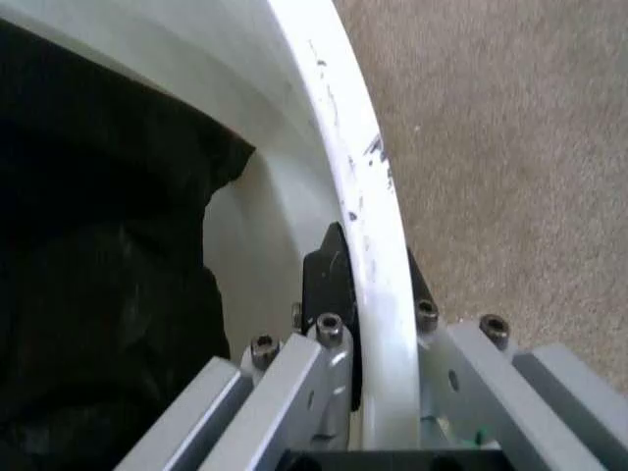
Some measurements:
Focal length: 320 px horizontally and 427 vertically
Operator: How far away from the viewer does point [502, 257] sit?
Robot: Relative to the camera, point [502, 257] sits at a depth of 32.6 cm.
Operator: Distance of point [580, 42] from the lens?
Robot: The estimated depth of point [580, 42] from the camera is 31.3 cm.
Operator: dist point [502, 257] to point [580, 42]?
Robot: Point [580, 42] lies at a distance from point [502, 257] of about 17.7 cm.
